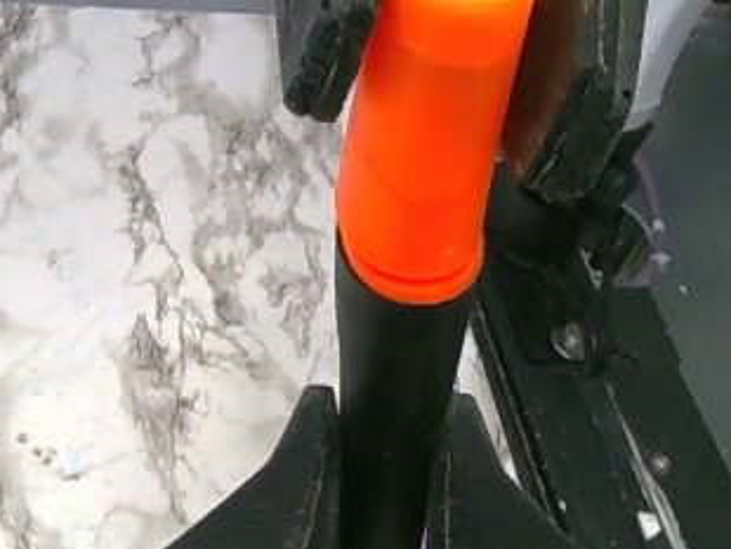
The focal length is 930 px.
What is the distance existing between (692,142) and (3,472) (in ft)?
1.93

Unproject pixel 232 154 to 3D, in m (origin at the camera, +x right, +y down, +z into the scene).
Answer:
(-0.093, -0.085, 0.669)

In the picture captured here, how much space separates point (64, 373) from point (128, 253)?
0.09 meters

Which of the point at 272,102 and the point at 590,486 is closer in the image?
the point at 590,486

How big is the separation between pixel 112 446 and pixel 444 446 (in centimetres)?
43.3

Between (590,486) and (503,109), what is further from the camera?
(590,486)

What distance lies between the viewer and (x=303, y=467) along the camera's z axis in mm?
108

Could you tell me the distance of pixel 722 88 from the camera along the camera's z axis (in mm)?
835

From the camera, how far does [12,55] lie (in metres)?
0.69

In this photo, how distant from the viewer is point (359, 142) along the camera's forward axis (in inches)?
3.61

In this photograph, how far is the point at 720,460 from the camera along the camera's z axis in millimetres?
578

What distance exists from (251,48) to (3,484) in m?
0.40

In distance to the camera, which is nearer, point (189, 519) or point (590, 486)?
point (189, 519)

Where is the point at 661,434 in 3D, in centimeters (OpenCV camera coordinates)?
(19.1, 10.3, 58.1)

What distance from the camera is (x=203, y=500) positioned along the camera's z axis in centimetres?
50.4

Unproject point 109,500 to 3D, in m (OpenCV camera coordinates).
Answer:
(-0.134, 0.119, 0.495)

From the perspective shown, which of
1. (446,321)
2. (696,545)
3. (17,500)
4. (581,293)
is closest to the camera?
(446,321)

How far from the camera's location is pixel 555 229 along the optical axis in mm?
603

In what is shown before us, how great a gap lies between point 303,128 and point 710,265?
32.6 centimetres

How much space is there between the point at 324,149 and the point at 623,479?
0.32 meters

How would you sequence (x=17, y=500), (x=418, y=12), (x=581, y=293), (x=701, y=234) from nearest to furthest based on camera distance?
(x=418, y=12) < (x=17, y=500) < (x=581, y=293) < (x=701, y=234)

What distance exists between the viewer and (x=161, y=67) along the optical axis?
712 millimetres

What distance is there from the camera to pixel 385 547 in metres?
0.12
